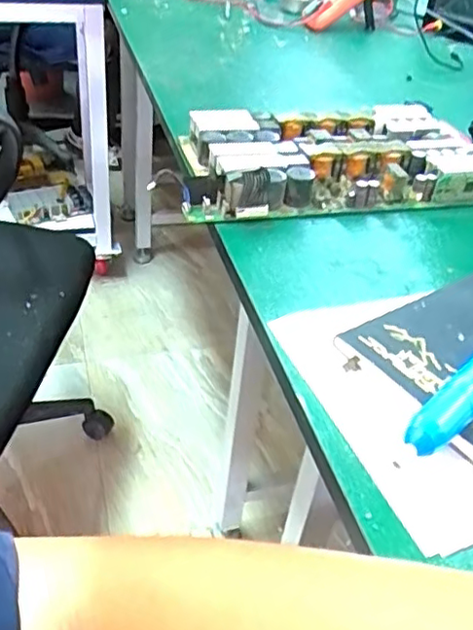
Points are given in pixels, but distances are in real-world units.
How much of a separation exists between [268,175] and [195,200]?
3.01 inches

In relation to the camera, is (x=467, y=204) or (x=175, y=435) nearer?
(x=467, y=204)

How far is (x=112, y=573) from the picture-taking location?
24.6 cm

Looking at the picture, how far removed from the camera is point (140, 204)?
1888 mm

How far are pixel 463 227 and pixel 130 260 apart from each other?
1.379 m

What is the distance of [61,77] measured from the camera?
218.8cm

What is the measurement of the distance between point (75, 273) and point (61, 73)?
1.397m

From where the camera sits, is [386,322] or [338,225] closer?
[386,322]

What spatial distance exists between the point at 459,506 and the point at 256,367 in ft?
2.127

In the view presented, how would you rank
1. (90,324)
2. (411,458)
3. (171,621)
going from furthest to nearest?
(90,324), (411,458), (171,621)

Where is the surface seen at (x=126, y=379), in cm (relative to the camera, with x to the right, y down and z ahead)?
(-27.6, 16.2, 156.8)

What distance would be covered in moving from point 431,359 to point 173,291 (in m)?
1.394

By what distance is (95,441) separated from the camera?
141.8cm

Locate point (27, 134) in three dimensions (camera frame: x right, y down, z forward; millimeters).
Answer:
(-860, -744, 2574)

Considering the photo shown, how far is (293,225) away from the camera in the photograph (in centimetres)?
64.1

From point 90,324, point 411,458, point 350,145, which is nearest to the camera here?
point 411,458

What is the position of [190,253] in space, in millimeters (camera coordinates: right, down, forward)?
(-148, -197, 2014)

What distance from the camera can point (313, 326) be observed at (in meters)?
0.501

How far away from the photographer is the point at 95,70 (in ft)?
4.846

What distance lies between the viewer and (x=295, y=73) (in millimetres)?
1033

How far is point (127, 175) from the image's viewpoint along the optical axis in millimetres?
2009

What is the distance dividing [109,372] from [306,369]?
1172mm

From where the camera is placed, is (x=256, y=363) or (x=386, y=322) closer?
(x=386, y=322)
